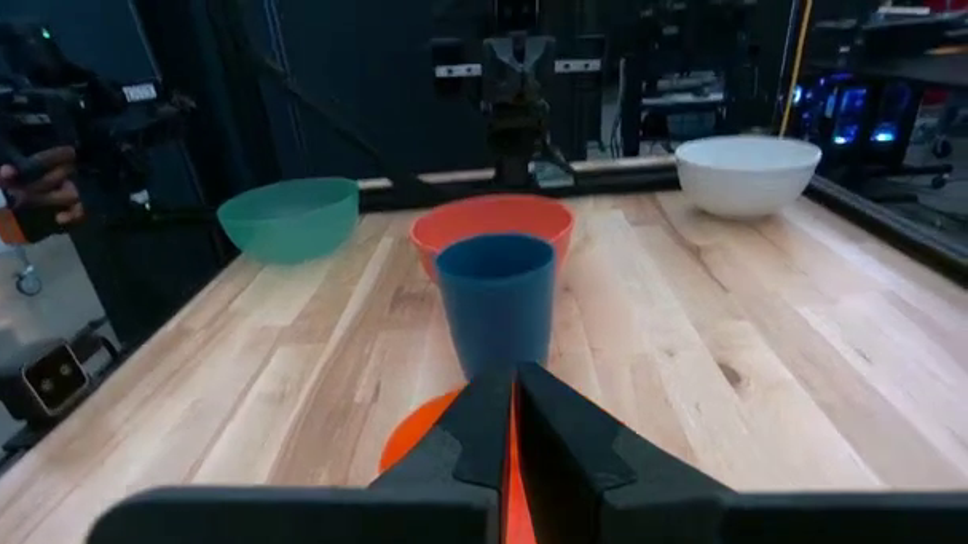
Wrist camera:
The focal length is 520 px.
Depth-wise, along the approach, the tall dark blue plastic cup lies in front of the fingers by 19 centimetres.
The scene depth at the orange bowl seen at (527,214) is 53 centimetres.
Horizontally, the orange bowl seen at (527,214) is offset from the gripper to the right.
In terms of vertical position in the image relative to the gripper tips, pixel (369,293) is further up.
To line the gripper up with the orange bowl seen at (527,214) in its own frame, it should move 6 centimetres right and 6 centimetres down.
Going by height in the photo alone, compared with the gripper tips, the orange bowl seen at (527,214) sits higher.
